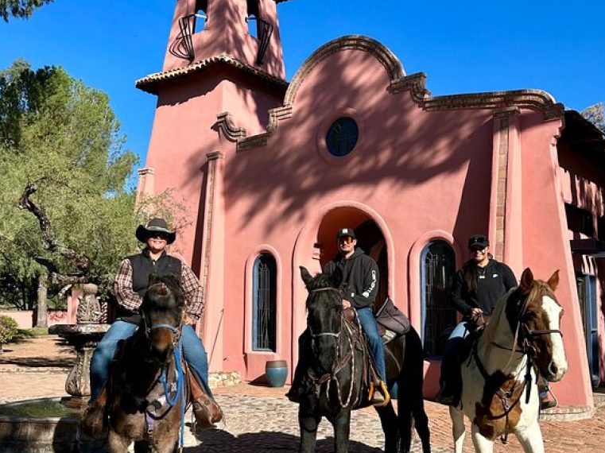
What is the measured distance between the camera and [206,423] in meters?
5.45

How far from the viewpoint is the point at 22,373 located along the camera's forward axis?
17718 millimetres

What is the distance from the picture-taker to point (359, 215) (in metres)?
15.4

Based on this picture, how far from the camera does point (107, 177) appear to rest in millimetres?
27486

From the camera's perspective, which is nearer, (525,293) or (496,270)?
(525,293)

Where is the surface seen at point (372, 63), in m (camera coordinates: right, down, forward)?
(1.61, -3.75, 14.44)

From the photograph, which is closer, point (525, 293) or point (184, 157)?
point (525, 293)

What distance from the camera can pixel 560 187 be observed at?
1219cm

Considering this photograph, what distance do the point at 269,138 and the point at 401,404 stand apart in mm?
10016

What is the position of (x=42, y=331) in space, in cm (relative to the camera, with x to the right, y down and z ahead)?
(-1487, 598, 3599)

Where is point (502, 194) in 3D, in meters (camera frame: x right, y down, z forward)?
(3.80, -0.61, 11.93)

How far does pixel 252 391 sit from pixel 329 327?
366 inches

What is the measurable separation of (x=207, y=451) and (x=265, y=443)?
0.88 meters

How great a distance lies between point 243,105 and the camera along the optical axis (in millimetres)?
18311

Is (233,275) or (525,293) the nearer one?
(525,293)

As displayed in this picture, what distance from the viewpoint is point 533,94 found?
1198 cm

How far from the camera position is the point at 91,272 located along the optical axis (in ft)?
53.3

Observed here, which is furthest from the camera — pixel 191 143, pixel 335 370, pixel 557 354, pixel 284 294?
pixel 191 143

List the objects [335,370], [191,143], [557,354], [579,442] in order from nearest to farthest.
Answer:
[557,354] < [335,370] < [579,442] < [191,143]

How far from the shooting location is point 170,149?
61.2ft

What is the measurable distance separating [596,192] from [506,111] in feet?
16.5

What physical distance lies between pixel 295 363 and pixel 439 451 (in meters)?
6.64

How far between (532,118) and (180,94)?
10.7 meters
